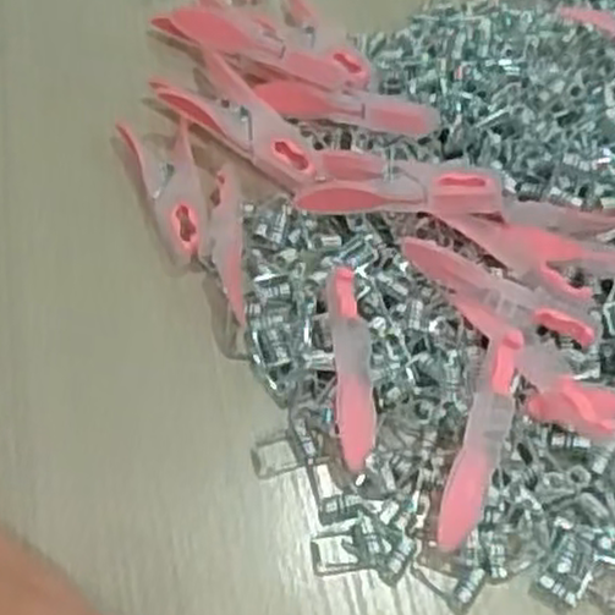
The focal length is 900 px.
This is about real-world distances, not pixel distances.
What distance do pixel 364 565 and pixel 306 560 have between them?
20 mm

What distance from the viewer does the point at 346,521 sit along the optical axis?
0.316 metres

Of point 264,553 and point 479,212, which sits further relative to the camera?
point 479,212

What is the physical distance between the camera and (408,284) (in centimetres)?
35.6

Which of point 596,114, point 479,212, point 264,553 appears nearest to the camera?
point 264,553

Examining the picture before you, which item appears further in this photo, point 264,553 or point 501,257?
point 501,257

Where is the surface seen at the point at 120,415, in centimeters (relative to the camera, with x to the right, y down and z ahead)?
(-7.0, 4.0, 33.4)

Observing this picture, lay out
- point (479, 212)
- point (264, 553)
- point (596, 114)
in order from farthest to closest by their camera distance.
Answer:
point (596, 114) → point (479, 212) → point (264, 553)

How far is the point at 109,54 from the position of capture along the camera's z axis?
0.421 meters

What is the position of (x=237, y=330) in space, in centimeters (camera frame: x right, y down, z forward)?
(-2.7, 0.9, 34.9)

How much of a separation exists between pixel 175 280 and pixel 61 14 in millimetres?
171

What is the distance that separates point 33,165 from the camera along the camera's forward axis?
0.390m

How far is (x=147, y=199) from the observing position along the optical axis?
373 millimetres

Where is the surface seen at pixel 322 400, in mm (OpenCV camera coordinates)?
(5, 34, 334)

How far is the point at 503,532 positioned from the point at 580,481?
0.034 m

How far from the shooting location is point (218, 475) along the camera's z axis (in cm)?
32.4

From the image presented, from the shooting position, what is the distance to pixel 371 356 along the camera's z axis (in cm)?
33.7

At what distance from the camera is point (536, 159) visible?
1.252ft

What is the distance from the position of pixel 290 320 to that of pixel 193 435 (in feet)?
0.186

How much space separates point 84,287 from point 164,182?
5.5 cm

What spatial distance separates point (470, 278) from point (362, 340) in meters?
0.048

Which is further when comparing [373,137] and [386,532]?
[373,137]

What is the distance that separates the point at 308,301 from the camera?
1.147 ft
